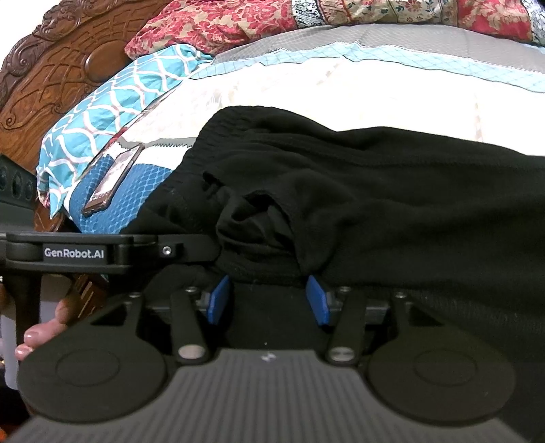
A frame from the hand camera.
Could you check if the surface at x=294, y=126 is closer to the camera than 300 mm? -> yes
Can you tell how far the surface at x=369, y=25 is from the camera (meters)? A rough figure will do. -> 0.39 m
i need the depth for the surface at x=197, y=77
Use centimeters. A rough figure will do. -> 53 cm
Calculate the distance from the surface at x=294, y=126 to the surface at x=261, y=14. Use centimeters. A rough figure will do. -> 50 cm
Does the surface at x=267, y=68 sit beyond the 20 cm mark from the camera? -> yes
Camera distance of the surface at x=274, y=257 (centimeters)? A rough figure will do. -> 14 cm
